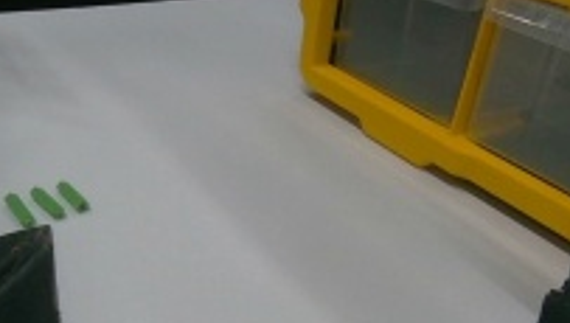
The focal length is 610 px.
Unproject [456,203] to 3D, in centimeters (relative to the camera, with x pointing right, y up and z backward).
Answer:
(9.3, -2.4, -33.9)

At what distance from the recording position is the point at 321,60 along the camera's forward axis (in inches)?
17.24

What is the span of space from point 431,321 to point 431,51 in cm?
17.3

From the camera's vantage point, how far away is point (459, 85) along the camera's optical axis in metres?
0.353

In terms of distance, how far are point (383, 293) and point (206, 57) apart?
0.295 metres

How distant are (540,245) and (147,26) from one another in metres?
0.390

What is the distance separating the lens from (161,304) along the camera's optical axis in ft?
0.800

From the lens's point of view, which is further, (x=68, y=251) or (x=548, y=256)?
(x=548, y=256)

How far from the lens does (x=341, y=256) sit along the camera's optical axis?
28.5 cm

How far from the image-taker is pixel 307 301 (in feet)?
0.836

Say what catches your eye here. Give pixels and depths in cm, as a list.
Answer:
- yellow organizer (498, 60): 32.9 cm

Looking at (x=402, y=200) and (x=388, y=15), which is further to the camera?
(x=388, y=15)

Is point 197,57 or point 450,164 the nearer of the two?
point 450,164

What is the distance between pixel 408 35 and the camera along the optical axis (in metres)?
0.376

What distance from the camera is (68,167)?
332mm

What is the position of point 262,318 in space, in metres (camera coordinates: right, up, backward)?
(-0.009, -0.064, -0.242)

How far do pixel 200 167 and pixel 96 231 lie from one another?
0.266 feet

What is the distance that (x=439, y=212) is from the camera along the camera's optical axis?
33.0 cm
